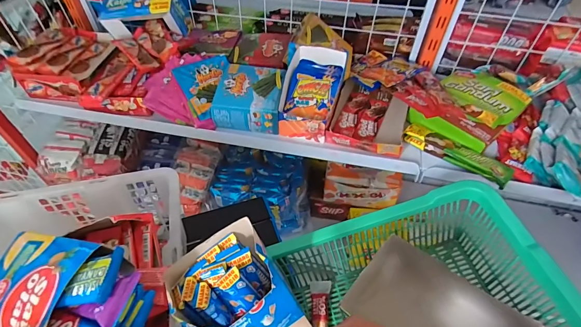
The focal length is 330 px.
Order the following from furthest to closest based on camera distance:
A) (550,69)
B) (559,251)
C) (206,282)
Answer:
(559,251), (550,69), (206,282)

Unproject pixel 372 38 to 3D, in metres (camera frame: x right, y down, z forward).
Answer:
(0.189, -0.290, 0.759)

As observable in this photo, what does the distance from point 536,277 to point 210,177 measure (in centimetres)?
65.2

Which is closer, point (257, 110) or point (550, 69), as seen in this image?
point (257, 110)

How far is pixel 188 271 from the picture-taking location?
377 millimetres

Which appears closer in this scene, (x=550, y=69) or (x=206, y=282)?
(x=206, y=282)

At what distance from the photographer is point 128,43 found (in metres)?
0.740

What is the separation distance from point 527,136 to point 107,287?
2.297ft

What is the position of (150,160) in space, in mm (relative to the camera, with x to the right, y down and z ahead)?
(-374, -8, 878)

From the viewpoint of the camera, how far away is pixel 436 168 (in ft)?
1.979

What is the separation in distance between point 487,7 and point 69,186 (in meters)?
2.120

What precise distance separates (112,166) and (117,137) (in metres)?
0.078

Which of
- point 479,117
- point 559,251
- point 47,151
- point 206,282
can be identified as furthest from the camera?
point 559,251

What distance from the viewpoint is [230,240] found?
396 millimetres

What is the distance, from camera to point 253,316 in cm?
37.4

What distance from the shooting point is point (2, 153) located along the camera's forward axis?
101.0 centimetres

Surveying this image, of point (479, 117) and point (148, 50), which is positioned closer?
point (479, 117)

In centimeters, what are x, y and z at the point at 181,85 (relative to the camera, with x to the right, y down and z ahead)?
(-21.0, -15.0, 63.5)

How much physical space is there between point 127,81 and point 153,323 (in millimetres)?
486

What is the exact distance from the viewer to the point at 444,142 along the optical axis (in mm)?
597

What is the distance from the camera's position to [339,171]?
818mm

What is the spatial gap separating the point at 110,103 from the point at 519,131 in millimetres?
801

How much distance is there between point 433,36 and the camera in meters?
0.690
